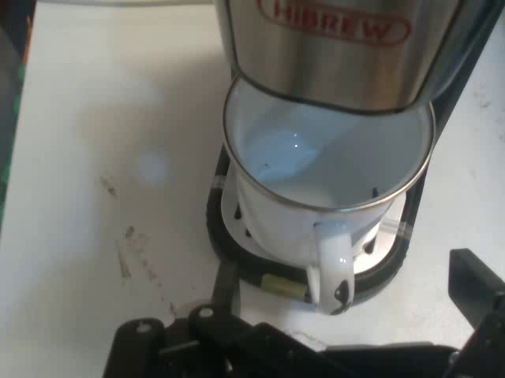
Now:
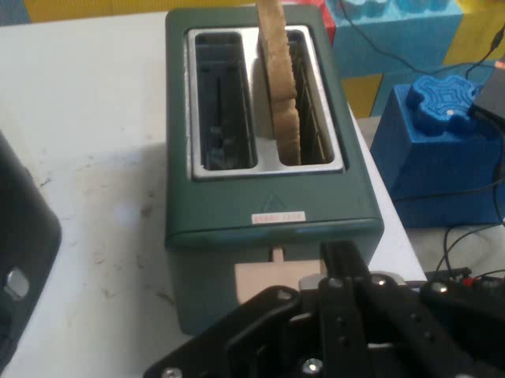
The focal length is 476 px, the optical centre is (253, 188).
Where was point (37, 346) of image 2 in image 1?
[441, 198]
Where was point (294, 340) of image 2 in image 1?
moved
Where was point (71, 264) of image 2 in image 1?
hidden
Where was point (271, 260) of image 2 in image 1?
out of view
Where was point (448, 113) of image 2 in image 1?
out of view
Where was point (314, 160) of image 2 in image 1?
out of view
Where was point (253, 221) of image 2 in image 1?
out of view
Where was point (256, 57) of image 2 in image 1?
out of view
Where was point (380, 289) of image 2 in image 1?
on the gripper
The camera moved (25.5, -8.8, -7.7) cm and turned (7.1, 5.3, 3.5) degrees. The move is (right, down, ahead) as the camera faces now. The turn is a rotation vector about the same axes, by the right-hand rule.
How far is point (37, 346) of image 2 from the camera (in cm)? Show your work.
In image 1: (441, 198)
Lens distortion: small
Without the rotation = (441, 198) rotated by (-7.1, -5.3, -3.5) degrees = (395, 246)
Disparity in x = 395 - 37 = 358 px
Pixels from centre = 395 - 253 = 142 px
Depth = (focal length * move right - pixels from centre * move ahead) / disparity = (476 * 25.5 - 142 * (-7.7)) / 358 = (12138 - (-1093.4)) / 358 = 13231.4 / 358 = 37.0 cm
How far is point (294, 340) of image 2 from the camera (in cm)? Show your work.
In image 1: it moved, so can't triangulate
Depth ≈ 13.4 cm
